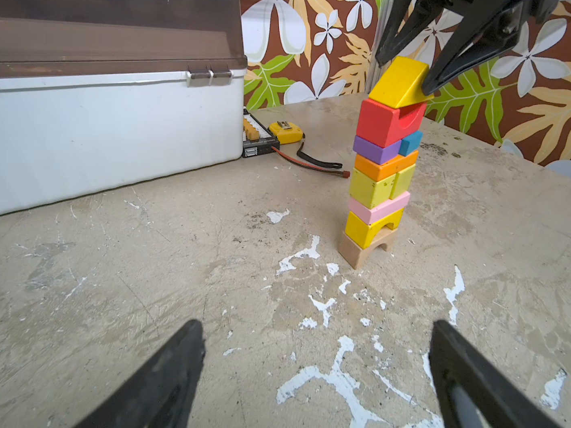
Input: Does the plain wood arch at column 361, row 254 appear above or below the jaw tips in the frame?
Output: The plain wood arch at column 361, row 254 appears above the jaw tips in the frame.
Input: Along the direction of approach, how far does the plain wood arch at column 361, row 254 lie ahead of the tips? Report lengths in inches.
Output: That'd be 6.2 inches.
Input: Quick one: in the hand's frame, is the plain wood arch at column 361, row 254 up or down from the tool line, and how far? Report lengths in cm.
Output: Go 9.9 centimetres down.
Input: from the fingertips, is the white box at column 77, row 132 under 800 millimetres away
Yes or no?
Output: yes
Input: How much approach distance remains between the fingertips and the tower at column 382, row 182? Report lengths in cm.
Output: Approximately 15.4 centimetres.
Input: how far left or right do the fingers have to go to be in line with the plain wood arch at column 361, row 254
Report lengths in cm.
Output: Close to 4.8 centimetres right.
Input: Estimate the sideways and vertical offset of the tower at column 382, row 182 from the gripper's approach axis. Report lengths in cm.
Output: Go 6.1 centimetres right and 2.0 centimetres down.
